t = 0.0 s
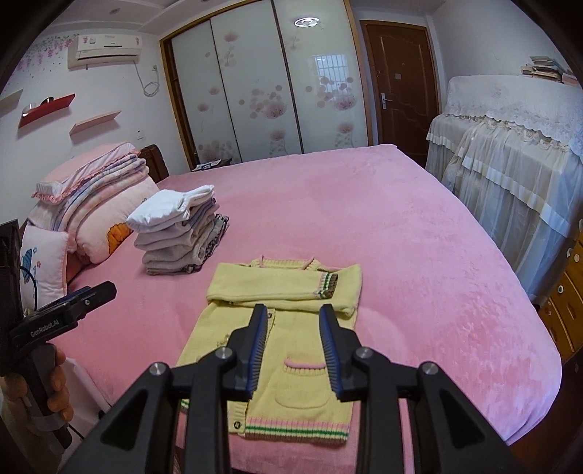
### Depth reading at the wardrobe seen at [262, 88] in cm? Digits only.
184.5

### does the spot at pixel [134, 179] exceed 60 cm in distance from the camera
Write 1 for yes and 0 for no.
1

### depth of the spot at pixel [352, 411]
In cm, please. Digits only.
25.6

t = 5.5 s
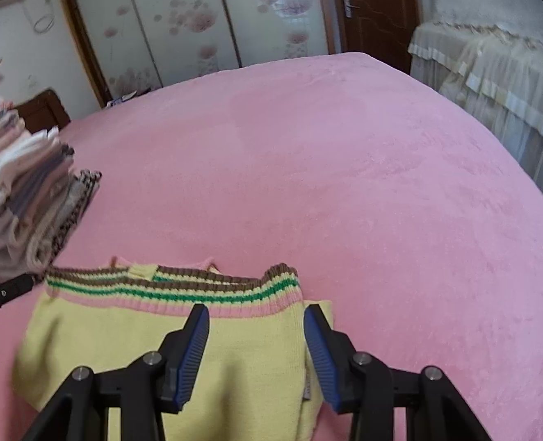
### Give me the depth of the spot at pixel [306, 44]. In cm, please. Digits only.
160.9

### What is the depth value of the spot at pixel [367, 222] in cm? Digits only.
25.1

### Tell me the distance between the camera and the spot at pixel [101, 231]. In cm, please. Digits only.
33.8

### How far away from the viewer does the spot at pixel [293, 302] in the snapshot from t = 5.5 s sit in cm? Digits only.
17.7

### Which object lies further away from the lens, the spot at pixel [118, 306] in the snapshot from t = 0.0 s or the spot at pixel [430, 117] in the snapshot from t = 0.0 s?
spot at pixel [430, 117] in the snapshot from t = 0.0 s

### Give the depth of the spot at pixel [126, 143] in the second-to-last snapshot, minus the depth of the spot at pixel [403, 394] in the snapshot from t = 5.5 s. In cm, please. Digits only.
83.6

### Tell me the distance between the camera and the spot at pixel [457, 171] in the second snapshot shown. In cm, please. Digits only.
28.8

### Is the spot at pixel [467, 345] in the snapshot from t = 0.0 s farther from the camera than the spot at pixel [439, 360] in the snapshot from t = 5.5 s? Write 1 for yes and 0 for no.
1

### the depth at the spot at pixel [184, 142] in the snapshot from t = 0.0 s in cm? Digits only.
226.1

